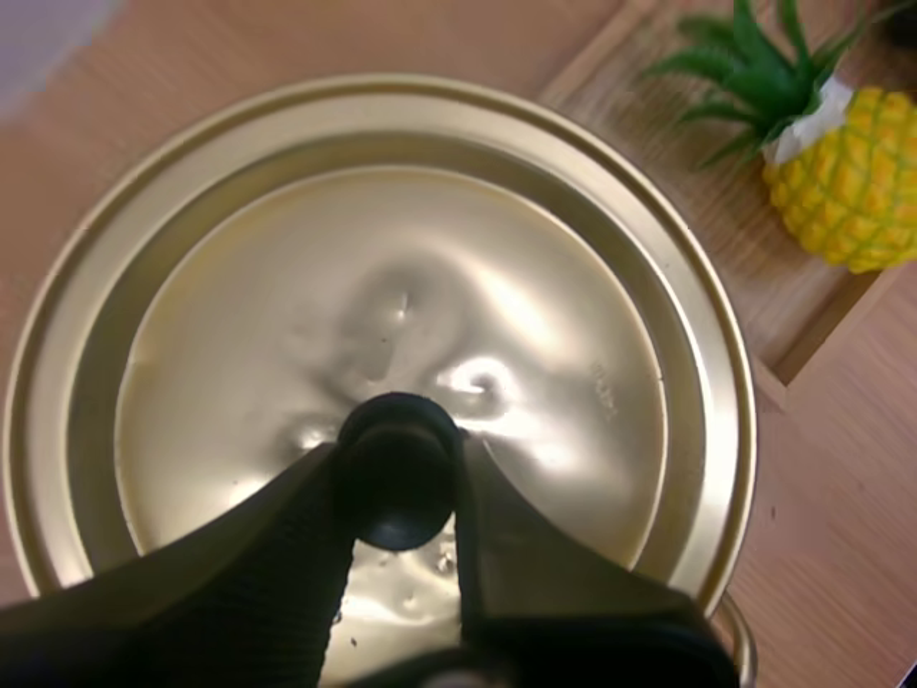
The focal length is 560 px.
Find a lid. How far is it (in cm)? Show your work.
Pixel: (341, 242)
Endpoints: (29, 329), (742, 349)
Size in the image = √((742 - 29)² + (349 - 329)²) = 713 px
True size ≈ 18.2 cm
Distance = focal length × true size / size in the image = 560 × 18.2 / 713 = 14.3 cm
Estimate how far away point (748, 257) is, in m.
0.240
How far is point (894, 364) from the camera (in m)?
0.256
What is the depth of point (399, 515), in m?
0.112
